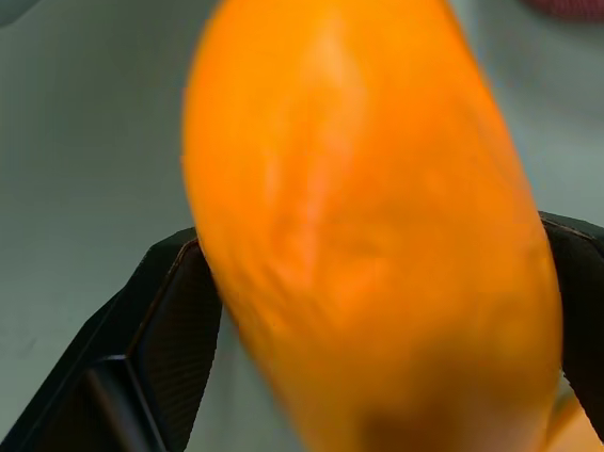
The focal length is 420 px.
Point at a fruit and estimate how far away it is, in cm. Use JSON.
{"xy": [370, 232], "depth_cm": 5.7}
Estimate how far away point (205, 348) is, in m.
0.08
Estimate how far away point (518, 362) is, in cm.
6.2
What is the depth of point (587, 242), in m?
0.07
